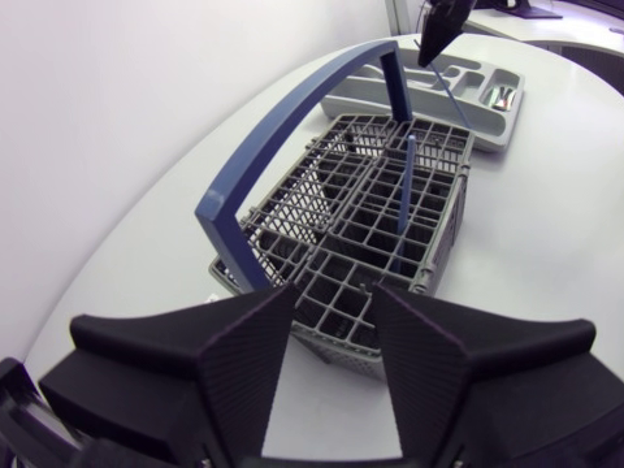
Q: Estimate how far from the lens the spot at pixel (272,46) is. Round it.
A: 72 centimeters.
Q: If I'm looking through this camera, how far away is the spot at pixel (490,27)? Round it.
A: 72 centimeters.
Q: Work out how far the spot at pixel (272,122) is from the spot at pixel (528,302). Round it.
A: 28 centimeters.
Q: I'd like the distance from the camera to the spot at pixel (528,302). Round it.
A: 23 centimeters.
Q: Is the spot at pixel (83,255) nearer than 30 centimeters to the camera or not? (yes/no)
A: No.
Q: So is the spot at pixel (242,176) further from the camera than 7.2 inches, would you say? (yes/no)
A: No.
